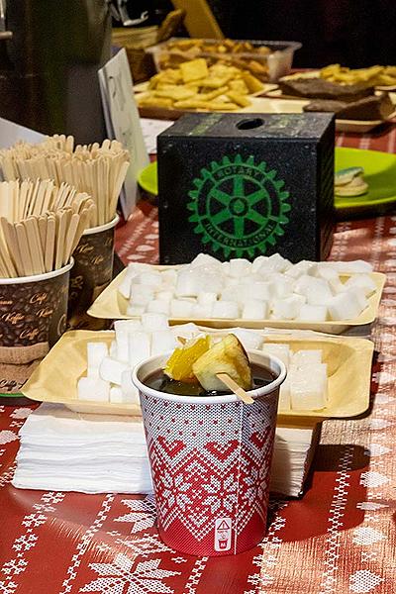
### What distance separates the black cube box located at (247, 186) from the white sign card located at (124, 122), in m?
0.235 m

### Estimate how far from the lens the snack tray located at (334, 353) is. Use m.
0.973 m

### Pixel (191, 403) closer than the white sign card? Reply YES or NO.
YES

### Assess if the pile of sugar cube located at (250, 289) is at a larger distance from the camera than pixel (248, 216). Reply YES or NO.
NO

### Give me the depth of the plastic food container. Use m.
2.144 m

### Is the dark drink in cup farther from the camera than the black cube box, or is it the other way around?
the black cube box

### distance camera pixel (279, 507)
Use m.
0.899 m

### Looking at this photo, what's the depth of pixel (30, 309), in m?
0.999 m

